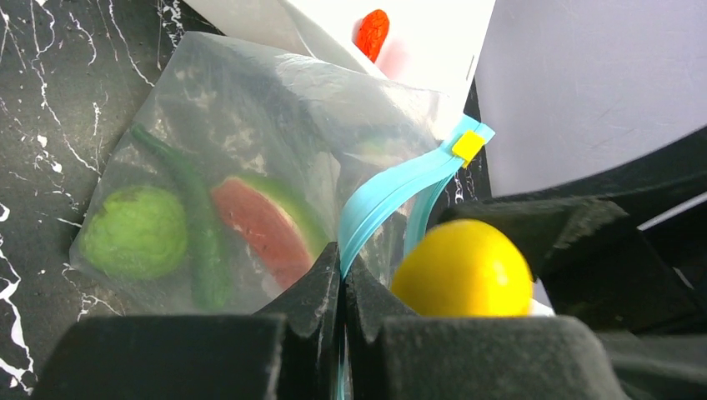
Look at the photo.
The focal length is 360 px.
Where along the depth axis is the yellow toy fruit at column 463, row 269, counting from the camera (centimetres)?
11.1 centimetres

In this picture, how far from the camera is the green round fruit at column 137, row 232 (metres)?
0.291 metres

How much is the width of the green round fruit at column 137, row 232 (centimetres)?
8.2 centimetres

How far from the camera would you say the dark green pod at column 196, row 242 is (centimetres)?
30.3 centimetres

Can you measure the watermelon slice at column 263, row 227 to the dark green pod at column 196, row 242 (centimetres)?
6.5 centimetres

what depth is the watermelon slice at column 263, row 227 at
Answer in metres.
0.284 metres

